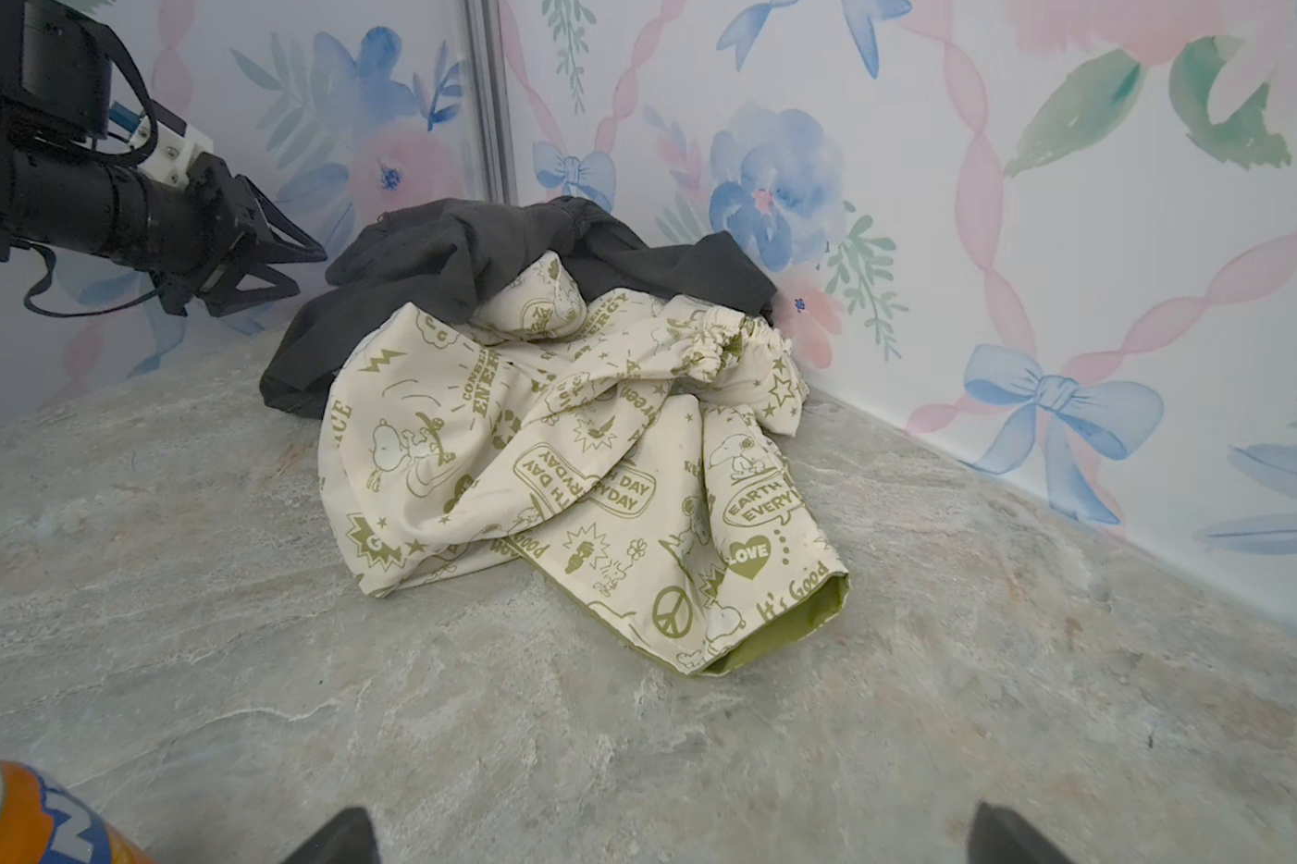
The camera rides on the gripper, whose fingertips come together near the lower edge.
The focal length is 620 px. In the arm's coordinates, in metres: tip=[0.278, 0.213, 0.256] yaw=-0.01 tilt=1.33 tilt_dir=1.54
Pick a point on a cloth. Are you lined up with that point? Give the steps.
Cloth: at (585, 453)
Spot straight below the gripper: below the image
Gap right in the image ≈ -0.048 m
Gap up in the image ≈ 0.308 m
Image right, in the arm's axes = (cos(yaw), sin(yaw)) = (cos(-0.01), sin(-0.01)) = (1.000, -0.010)
Image up, in the arm's axes = (-sin(yaw), cos(yaw)) = (0.010, 1.000)
Move = gap right × image right + gap up × image up = -0.048 × (1.000, -0.010) + 0.308 × (0.010, 1.000) = (-0.045, 0.308) m
Target = tip + move = (0.278, 0.213) + (-0.045, 0.308) = (0.233, 0.521) m
Distance to move = √((-0.045)² + 0.308²) = 0.311 m
Lined up (within 0.02 m)? 0.311 ≥ 0.02, so no
